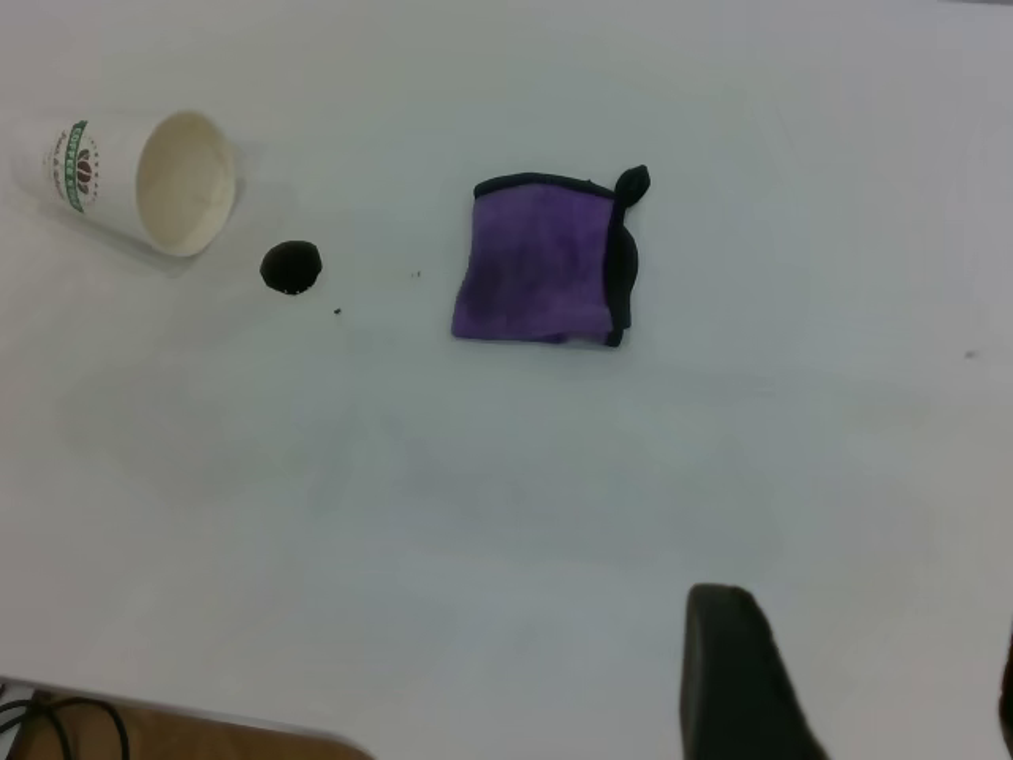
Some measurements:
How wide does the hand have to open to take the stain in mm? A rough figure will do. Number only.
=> 39
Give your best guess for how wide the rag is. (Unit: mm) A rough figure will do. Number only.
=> 105
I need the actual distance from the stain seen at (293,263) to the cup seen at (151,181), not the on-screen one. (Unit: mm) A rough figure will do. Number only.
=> 97
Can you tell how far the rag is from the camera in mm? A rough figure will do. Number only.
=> 585
